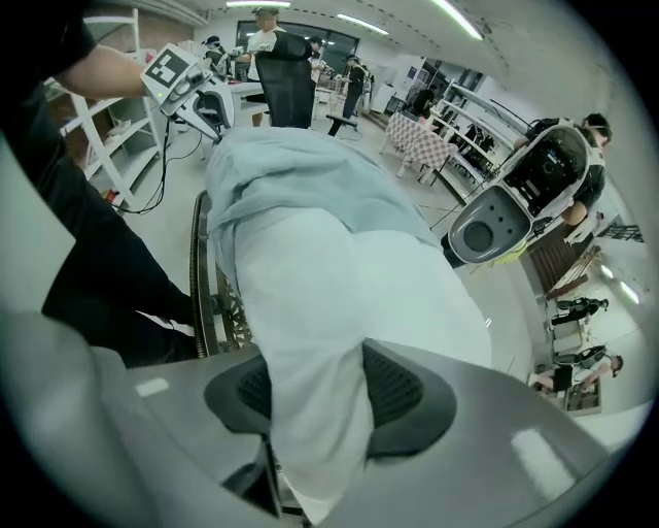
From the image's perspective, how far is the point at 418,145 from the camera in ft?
5.083

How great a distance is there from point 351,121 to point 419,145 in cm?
127.7

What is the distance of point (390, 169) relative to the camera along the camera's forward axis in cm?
208.6

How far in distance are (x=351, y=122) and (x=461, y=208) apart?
2.578 metres

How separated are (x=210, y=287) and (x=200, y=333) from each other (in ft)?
0.294

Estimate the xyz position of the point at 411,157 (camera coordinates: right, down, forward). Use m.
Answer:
(1.099, -1.431, 1.696)

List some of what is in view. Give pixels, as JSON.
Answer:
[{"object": "pillowcase", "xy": [299, 170]}, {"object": "white pillow", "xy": [340, 299]}]

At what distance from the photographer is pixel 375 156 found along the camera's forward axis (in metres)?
2.193

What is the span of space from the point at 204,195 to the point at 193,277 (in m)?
0.230

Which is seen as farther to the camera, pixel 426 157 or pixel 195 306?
pixel 426 157

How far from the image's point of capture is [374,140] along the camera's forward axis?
8.536 feet

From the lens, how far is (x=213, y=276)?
0.265 m

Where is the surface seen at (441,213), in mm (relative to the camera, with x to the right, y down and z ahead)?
(1596, -715, 1878)

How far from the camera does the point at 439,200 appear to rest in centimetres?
205.4

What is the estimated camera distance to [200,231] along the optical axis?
284 millimetres

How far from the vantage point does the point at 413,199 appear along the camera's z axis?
1840 mm
